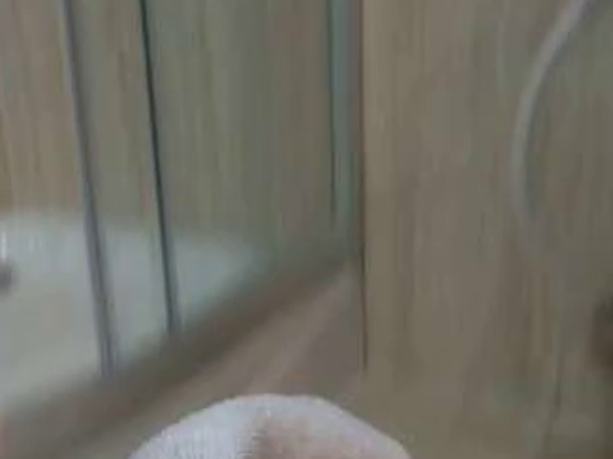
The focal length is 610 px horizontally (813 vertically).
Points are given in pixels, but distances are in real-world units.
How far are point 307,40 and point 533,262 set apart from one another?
14.48 inches

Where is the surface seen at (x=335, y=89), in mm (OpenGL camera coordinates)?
(36, 143, -886)

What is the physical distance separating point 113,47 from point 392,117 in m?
0.516

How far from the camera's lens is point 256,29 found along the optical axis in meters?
0.926

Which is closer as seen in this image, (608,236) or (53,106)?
(608,236)

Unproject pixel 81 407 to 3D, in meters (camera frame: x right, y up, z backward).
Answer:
(-0.212, -0.125, -0.546)

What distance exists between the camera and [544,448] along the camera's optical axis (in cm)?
83.9

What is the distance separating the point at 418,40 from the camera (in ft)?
2.774

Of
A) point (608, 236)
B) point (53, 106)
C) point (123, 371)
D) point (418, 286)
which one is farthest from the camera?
point (53, 106)

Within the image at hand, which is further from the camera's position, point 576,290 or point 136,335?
point 576,290

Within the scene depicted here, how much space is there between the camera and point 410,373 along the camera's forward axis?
0.943 meters

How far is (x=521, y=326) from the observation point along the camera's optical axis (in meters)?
0.846

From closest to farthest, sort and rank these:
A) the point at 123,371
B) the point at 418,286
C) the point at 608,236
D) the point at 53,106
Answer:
the point at 123,371 < the point at 608,236 < the point at 418,286 < the point at 53,106

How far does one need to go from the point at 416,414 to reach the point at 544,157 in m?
0.308

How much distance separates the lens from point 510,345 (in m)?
0.861

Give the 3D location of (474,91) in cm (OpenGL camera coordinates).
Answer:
(20.2, 12.5, -82.3)

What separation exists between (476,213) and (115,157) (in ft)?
2.116

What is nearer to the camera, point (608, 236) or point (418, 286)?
point (608, 236)

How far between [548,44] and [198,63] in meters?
0.496

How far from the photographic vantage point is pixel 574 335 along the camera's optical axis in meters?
0.814

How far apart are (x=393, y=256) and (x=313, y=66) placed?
233mm

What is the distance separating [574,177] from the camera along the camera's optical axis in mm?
784

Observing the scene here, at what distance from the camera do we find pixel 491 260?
2.792ft
